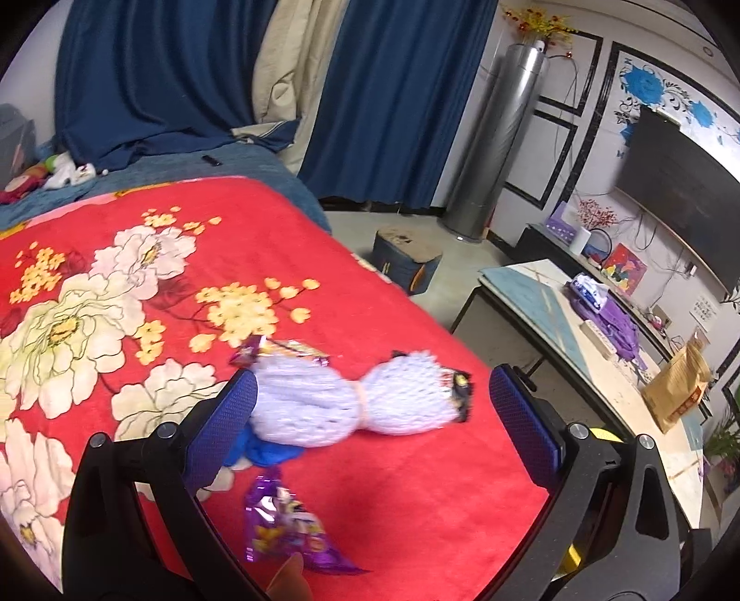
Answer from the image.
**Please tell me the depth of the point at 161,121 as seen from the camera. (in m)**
about 0.89 meters

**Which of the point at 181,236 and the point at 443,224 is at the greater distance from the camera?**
the point at 443,224

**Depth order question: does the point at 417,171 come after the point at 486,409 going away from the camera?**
yes

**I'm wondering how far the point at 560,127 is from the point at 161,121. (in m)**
about 2.68 meters

